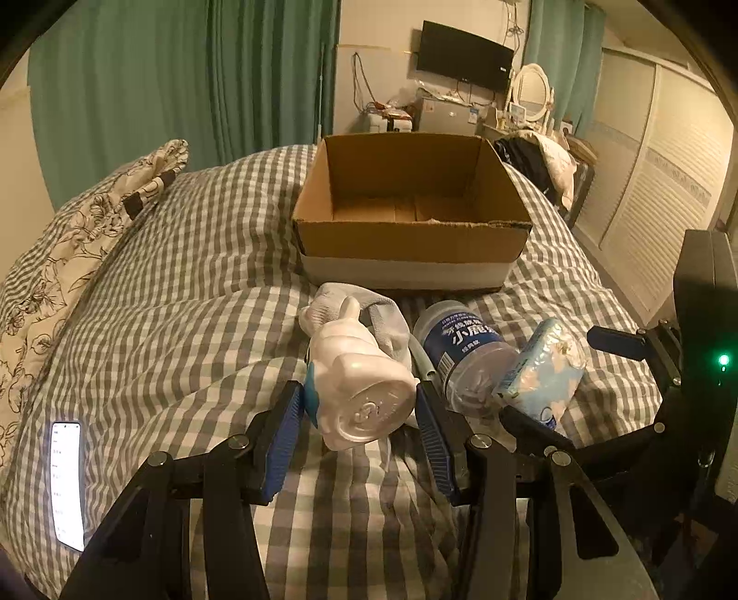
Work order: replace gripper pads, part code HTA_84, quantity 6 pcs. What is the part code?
HTA_84
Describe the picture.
A black gripper holds a white bottle over a checked bed, with an open cardboard box, a clear plastic bottle, a phone and other items lying on it.
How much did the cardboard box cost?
I can't tell the box's price from a photo.
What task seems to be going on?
A gripper is holding a white bottle, perhaps to put it in the open box.
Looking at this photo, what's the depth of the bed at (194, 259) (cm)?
31.9 centimetres
